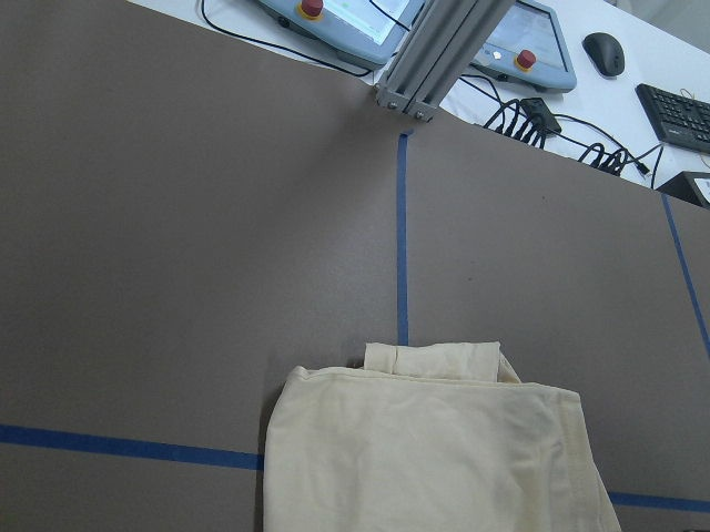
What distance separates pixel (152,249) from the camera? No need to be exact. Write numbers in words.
Thirty-eight centimetres
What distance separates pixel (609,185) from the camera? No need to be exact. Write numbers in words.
Sixty-five centimetres
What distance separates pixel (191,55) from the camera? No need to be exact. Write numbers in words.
Forty-nine centimetres
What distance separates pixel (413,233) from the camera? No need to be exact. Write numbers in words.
Forty-nine centimetres
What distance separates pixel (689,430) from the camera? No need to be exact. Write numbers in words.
Fifty-two centimetres
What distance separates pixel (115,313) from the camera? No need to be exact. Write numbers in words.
Thirty-five centimetres
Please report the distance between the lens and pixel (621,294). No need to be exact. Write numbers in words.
Fifty-seven centimetres
